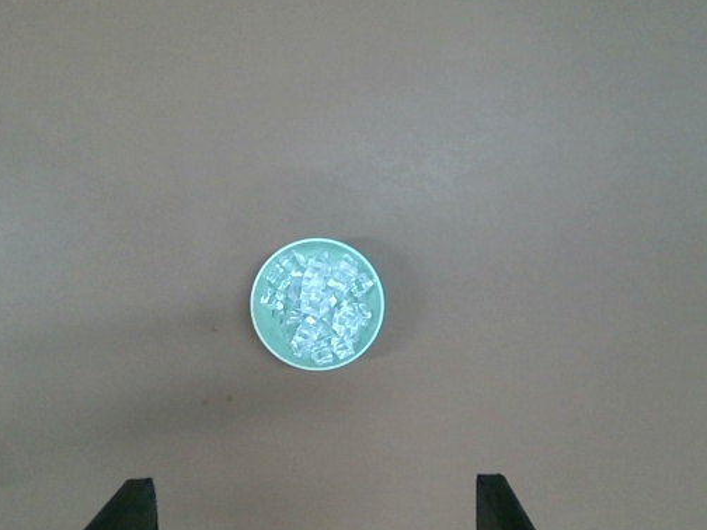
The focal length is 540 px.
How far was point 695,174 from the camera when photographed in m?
0.60

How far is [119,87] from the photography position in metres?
0.58

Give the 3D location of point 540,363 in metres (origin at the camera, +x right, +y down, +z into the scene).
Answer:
(0.212, 0.112, 0.608)

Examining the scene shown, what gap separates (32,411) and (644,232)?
715 millimetres

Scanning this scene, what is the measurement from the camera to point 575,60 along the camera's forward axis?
0.58 meters

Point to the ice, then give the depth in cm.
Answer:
(319, 300), 56.1 cm

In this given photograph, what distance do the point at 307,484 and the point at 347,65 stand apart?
468mm

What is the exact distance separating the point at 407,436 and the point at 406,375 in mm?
73

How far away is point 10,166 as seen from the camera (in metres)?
0.58

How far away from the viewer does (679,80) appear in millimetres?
588

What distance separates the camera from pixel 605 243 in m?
0.60

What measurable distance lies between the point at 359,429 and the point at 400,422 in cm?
4.7

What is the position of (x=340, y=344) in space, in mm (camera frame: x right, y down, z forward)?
(-14, 83, 560)

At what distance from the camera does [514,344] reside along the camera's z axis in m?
0.61

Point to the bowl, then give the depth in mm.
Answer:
[260,324], 556 mm

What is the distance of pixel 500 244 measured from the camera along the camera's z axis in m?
0.60

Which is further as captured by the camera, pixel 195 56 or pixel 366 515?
pixel 366 515

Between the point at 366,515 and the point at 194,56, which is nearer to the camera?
the point at 194,56
